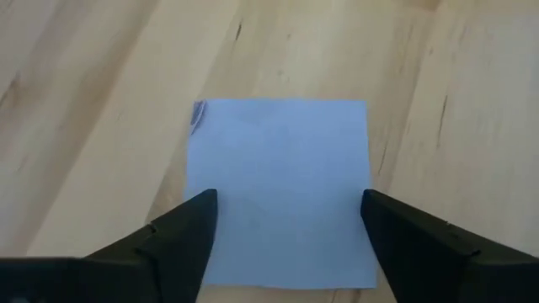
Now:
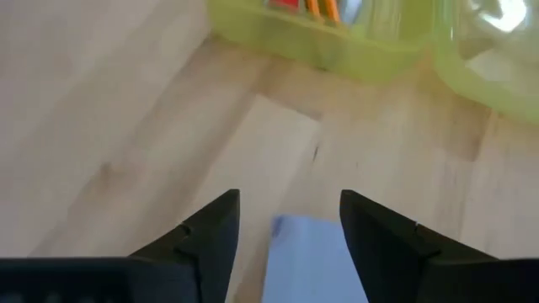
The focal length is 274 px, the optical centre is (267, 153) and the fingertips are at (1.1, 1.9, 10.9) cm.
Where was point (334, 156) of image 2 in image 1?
[261, 31]
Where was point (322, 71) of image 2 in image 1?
out of view
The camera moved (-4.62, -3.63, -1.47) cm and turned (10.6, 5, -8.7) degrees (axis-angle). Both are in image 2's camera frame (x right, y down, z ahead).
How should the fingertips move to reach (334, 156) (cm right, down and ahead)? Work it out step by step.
Match in image 1: (261, 31)
Lens distortion: small
With the camera's turn undone = (261, 31) rotated by (-10.6, -5, 8.7) degrees = (252, 86)
Disparity in x = 252 - 334 = -82 px
Pixels from centre = 252 - 267 = -15 px
Depth = (focal length · move right - pixels from centre · move ahead) / disparity = (274 · (-4.62) - (-15) · (-1.47)) / (-82) = (-1265.88 - 22.05) / (-82) = -1287.93 / (-82) = 15.7 cm
Right of the camera = (x - centre x) · depth / focal length = (334 - 267) · 15.7 / 274 = 3.8 cm
Down from the camera = (y - centre y) · depth / focal length = (156 - 153) · 15.7 / 274 = 0.2 cm
From the fingertips = (right, down, depth) - fingertips = (3.8, 0.2, 15.7) - (1.1, 1.9, 10.9) = (2.7, -1.7, 4.8) cm
Between the fingers? no
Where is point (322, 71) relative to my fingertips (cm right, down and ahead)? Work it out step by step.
Match in image 1: out of view, so can't triangulate
Depth by eye ≈ 17.5 cm
Right of the camera = (x - centre x) · depth / focal length = (322 - 267) · 17.5 / 274 = 3.5 cm
Down from the camera = (y - centre y) · depth / focal length = (71 - 153) · 17.5 / 274 = -5.2 cm
From the fingertips = (right, down, depth) - fingertips = (3.5, -5.2, 17.5) - (1.1, 1.9, 10.9) = (2.4, -7.1, 6.6) cm
Between the fingers? no
